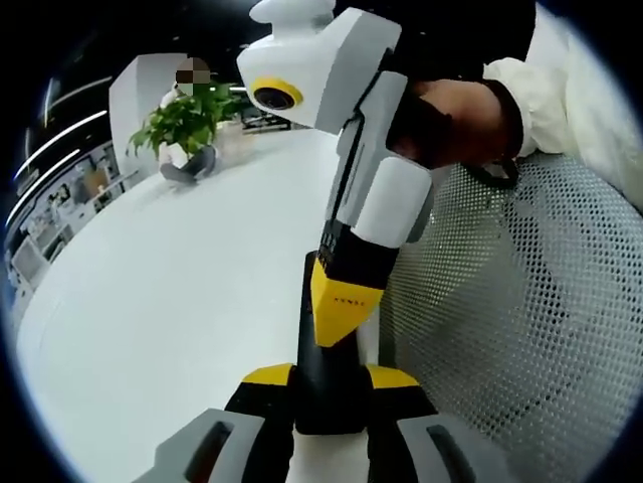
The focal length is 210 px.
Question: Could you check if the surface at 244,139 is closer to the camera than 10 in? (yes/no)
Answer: no

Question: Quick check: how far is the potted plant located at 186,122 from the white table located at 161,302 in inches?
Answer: 20.6 in

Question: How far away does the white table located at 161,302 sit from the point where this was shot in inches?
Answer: 6.3 in

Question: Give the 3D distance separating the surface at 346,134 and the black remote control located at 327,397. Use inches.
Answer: 5.5 in

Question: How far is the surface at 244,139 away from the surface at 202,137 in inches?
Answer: 5.4 in

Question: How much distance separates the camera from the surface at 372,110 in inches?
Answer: 2.4 in

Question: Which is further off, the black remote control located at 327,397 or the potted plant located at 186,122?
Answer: the potted plant

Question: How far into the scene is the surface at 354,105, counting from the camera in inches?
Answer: 3.0 in

